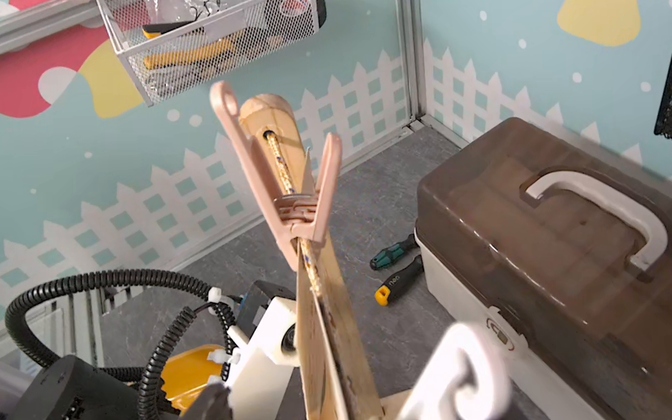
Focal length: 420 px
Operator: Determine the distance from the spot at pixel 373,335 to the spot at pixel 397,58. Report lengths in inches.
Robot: 20.8 in
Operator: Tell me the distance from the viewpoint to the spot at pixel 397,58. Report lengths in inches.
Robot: 33.7 in
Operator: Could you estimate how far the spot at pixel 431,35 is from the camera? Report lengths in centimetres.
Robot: 79.1 cm
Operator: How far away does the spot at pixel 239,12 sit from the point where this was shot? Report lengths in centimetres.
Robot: 49.2 cm
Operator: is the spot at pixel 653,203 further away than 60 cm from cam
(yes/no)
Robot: no
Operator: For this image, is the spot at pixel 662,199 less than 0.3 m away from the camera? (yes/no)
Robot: no
